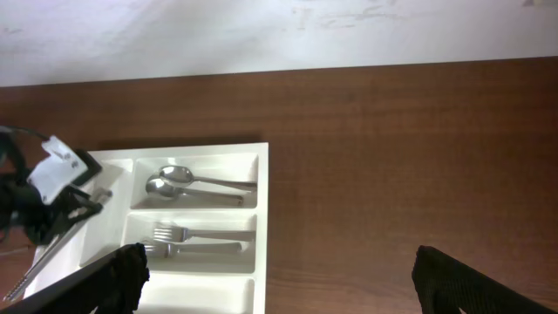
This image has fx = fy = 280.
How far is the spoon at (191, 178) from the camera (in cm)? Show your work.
True size: about 18.1 cm
Opposite edges: (159, 171), (250, 191)
Size in pixels = sqrt((250 - 159)^2 + (191 - 171)^2) = 93 px
Distance from the camera = focal length * true size / size in pixels = 280 * 18.1 / 93 = 54.5 cm
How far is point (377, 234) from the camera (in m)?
0.471
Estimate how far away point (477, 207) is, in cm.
45.7
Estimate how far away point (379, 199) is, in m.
0.487
